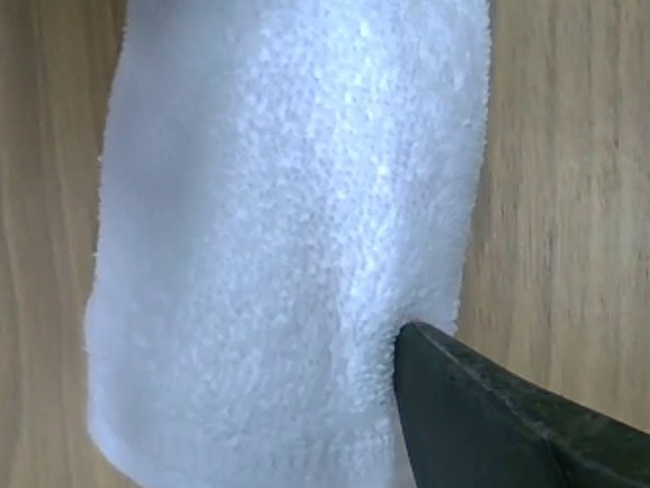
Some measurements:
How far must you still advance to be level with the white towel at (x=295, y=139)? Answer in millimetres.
18 millimetres forward.
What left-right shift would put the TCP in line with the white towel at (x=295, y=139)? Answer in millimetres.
20 millimetres to the right, approximately.
